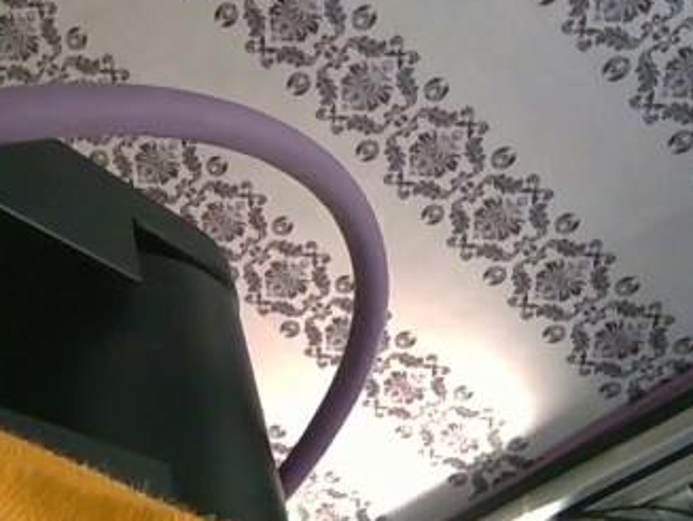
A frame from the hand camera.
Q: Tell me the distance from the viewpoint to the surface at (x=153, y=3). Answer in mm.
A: 493mm
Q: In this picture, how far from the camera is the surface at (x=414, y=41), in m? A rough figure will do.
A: 0.49m
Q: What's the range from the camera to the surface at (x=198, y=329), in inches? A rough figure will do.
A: 6in
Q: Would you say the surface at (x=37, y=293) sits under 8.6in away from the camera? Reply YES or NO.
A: YES
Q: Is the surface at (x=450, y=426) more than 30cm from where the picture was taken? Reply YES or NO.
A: YES
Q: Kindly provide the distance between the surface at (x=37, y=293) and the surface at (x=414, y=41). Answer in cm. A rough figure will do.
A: 38cm
